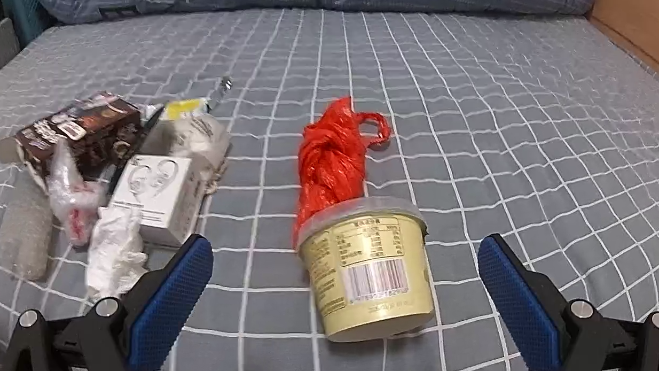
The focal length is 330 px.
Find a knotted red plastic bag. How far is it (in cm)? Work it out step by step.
Position in the image: (332, 148)
Edge pixels: (298, 158), (362, 188)
Span in the image = √((362 - 298)² + (188 - 158)²) = 71 px
Real span ≈ 6.1 cm
Distance from the camera = focal length · real span / span in the image = 330 · 6.1 / 71 = 28.4 cm
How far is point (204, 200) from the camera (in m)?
0.288
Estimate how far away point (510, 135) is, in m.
0.389
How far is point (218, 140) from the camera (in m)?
0.318
